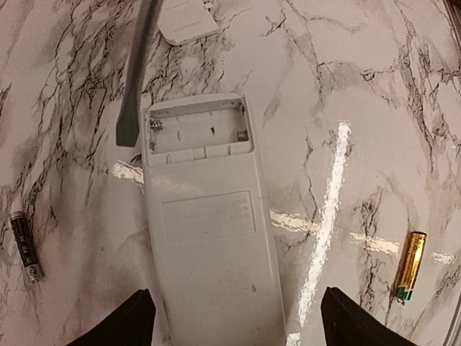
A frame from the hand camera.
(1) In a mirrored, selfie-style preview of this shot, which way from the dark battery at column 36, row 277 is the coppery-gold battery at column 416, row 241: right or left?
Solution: left
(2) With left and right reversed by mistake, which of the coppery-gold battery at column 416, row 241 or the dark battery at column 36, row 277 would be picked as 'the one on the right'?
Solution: the dark battery
